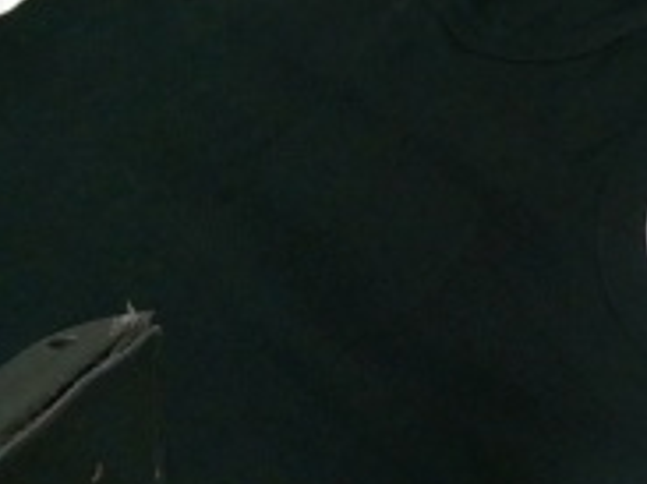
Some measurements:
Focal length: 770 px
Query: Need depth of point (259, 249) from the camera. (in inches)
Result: approximately 10.5 inches
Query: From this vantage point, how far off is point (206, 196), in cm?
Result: approximately 28.9 centimetres
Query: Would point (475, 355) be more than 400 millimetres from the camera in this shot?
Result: no
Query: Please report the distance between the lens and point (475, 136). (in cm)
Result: approximately 27.7 centimetres
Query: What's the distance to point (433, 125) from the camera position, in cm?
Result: approximately 28.4 centimetres
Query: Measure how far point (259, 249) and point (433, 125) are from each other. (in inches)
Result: approximately 3.1 inches
